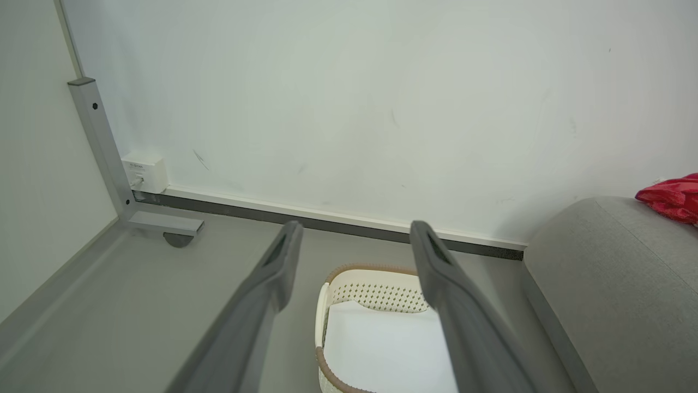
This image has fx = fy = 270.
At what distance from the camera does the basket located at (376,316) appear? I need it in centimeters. 55.5 centimeters
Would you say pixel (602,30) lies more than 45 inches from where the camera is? no
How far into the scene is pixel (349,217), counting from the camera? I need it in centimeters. 78.9 centimeters
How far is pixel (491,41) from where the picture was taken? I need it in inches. 20.7 inches
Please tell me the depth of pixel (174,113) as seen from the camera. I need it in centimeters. 63.3 centimeters
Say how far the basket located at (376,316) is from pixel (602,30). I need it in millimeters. 741 millimeters
